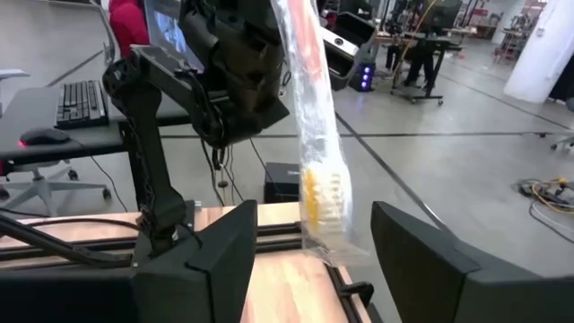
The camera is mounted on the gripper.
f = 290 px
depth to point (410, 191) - 8.6 feet
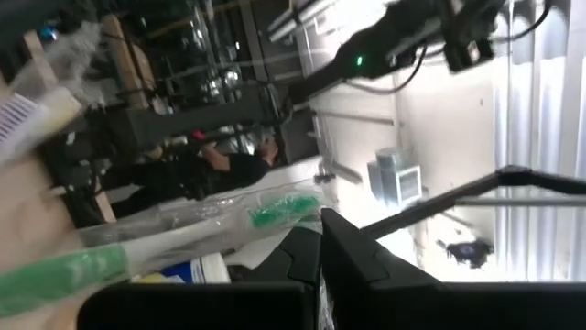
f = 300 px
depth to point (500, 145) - 5.7 feet
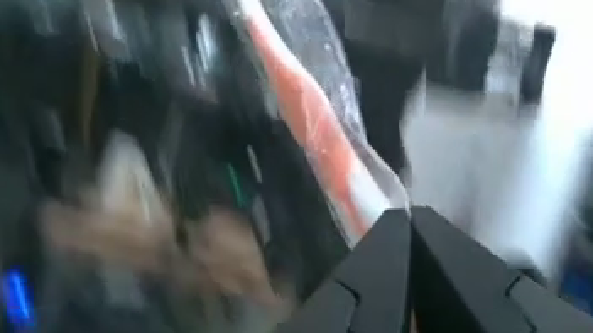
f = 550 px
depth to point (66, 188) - 14.2 feet
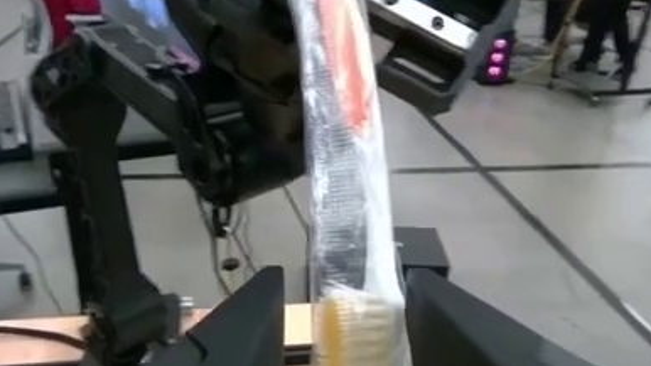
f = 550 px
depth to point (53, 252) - 7.6 feet
